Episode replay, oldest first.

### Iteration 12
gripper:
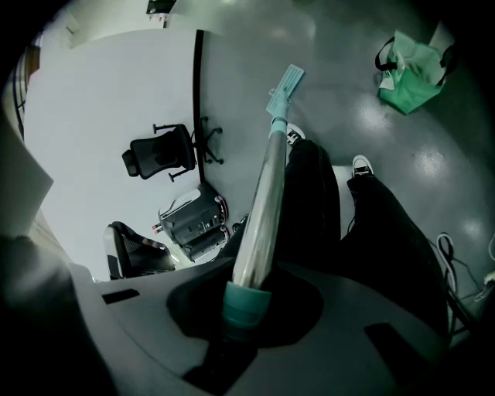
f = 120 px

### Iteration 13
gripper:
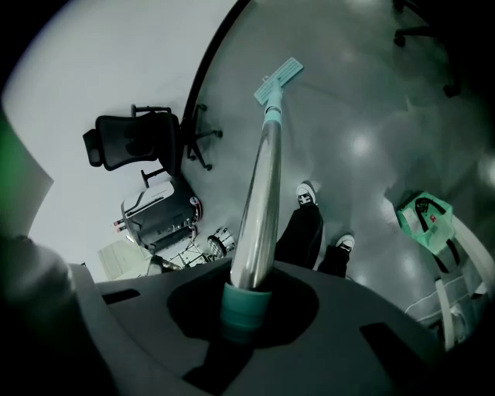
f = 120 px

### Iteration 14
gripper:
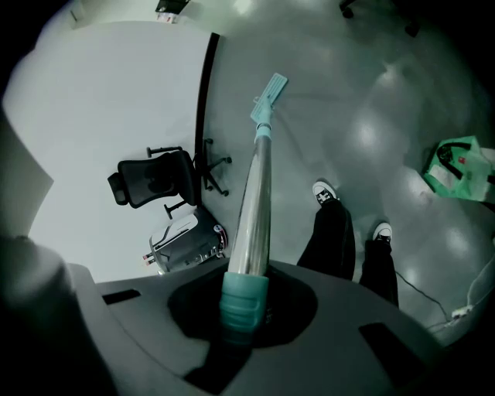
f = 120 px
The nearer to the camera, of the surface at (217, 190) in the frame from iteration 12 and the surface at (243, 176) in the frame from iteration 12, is the surface at (243, 176) in the frame from iteration 12.
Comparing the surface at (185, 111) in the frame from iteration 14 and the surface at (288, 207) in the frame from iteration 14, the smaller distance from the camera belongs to the surface at (288, 207) in the frame from iteration 14.
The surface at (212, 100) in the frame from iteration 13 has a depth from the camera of eighty-eight centimetres.
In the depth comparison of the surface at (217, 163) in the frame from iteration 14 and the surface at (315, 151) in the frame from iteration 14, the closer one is the surface at (315, 151) in the frame from iteration 14.
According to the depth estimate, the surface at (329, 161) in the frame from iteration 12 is fifty-seven centimetres from the camera.
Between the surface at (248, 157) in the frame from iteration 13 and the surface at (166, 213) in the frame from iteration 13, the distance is one hundred thirty-four centimetres.
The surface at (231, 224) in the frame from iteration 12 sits two hundred eighteen centimetres from the camera.
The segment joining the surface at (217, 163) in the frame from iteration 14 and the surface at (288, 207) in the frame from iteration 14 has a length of seventy-nine centimetres.
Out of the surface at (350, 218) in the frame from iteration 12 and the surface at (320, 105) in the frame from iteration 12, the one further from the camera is the surface at (350, 218) in the frame from iteration 12.
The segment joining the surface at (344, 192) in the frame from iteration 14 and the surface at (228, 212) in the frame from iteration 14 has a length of one hundred twenty-four centimetres.
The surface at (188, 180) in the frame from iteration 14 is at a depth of ninety-three centimetres.
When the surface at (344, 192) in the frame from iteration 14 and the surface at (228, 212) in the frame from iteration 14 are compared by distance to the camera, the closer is the surface at (344, 192) in the frame from iteration 14.
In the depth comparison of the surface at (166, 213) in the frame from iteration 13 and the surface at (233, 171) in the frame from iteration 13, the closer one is the surface at (233, 171) in the frame from iteration 13.
